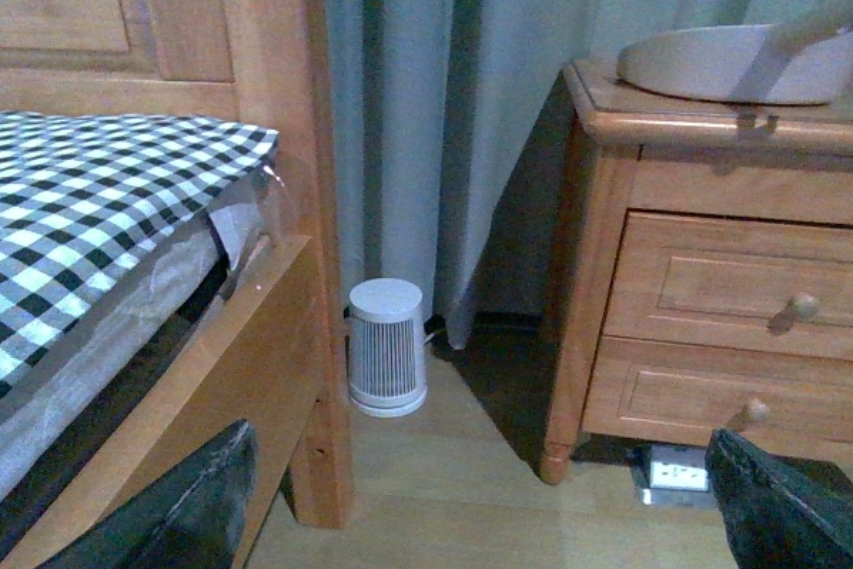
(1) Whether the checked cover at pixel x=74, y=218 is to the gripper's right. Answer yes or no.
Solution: No.
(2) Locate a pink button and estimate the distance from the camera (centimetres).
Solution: I can't spot any pink button.
